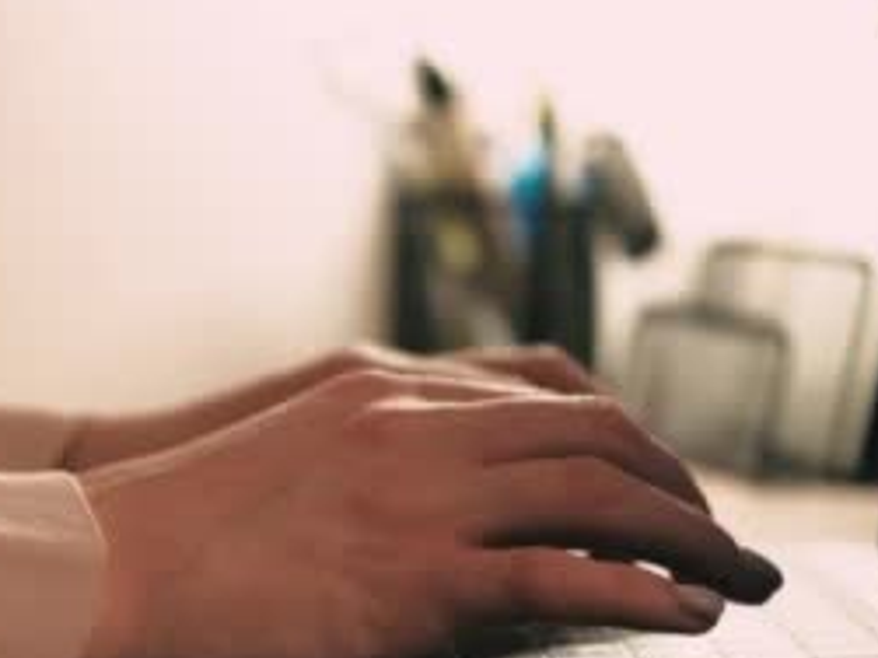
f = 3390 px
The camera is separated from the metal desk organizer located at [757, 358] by 114.5 centimetres.
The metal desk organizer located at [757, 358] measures 9.1 centimetres across.
